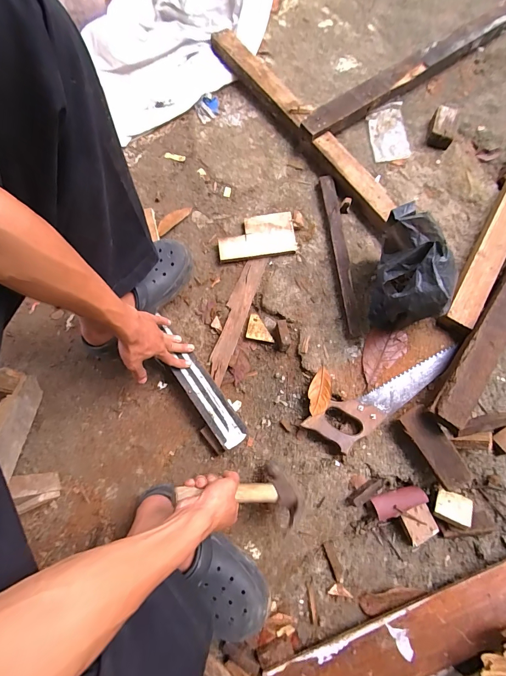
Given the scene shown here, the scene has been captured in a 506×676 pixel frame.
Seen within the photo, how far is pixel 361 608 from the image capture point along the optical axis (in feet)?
1.812

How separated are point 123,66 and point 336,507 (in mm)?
1168

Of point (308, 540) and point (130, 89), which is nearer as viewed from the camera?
point (308, 540)

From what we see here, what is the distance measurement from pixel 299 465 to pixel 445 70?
1.116 m

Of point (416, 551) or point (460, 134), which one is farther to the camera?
point (460, 134)

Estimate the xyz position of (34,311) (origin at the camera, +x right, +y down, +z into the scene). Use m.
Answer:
(-0.511, -0.061, 0.762)

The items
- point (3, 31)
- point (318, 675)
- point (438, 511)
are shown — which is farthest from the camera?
point (438, 511)

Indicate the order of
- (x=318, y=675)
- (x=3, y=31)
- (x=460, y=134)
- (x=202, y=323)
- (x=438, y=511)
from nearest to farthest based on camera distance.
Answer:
(x=3, y=31)
(x=318, y=675)
(x=438, y=511)
(x=202, y=323)
(x=460, y=134)

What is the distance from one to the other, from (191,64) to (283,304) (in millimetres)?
745

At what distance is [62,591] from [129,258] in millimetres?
412

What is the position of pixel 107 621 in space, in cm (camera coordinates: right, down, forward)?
(-12.0, 23.4, 27.0)

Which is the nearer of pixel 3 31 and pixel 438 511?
pixel 3 31

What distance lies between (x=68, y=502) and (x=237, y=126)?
957mm

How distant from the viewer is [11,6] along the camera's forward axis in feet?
0.769

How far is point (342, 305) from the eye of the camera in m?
0.718

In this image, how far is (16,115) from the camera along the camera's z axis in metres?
0.276

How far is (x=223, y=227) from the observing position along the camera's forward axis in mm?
784

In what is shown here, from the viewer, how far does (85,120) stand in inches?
13.13

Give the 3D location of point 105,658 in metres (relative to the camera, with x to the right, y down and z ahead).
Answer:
(-0.140, 0.305, 0.311)

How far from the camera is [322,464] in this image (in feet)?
2.053

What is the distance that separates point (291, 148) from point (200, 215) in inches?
11.55

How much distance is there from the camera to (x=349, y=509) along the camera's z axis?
1.955 ft

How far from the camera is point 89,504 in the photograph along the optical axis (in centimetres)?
61.6
